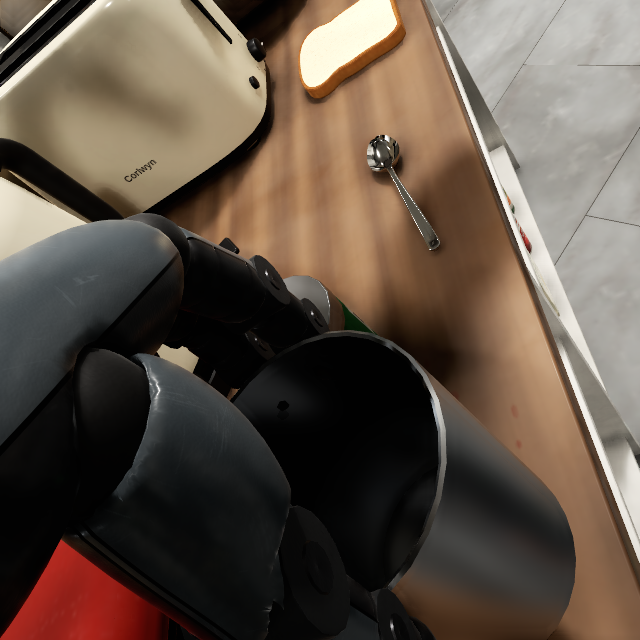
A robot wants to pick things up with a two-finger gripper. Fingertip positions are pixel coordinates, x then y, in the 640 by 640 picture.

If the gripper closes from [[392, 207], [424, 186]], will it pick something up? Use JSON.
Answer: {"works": true}

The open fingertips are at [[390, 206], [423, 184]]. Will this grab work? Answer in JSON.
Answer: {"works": true}

